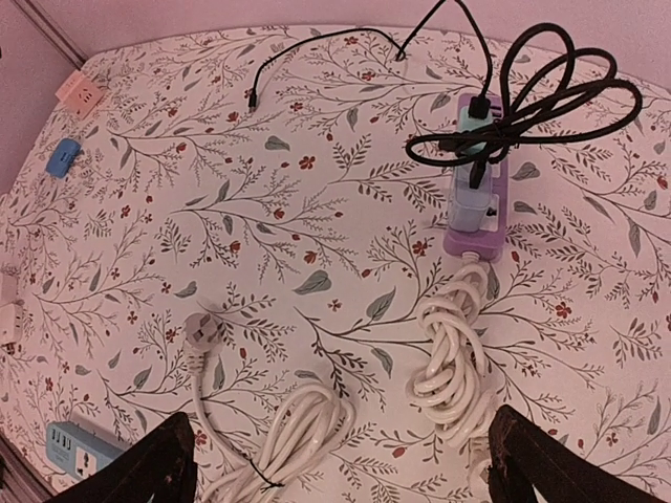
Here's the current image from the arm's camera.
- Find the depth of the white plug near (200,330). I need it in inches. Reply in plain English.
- The camera is separated from the white plug near (200,330) by 11.1 inches.
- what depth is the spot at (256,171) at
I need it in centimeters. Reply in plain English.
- The spot at (256,171) is at a depth of 36.2 centimeters.
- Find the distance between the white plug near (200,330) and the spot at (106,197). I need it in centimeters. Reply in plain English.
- The spot at (106,197) lies at a distance from the white plug near (200,330) of about 26.4 centimeters.
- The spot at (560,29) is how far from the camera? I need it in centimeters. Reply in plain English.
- The camera is separated from the spot at (560,29) by 11.8 centimeters.
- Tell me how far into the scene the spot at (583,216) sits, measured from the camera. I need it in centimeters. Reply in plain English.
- The camera sees the spot at (583,216) at a depth of 28.0 centimeters.
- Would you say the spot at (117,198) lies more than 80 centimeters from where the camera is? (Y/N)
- N
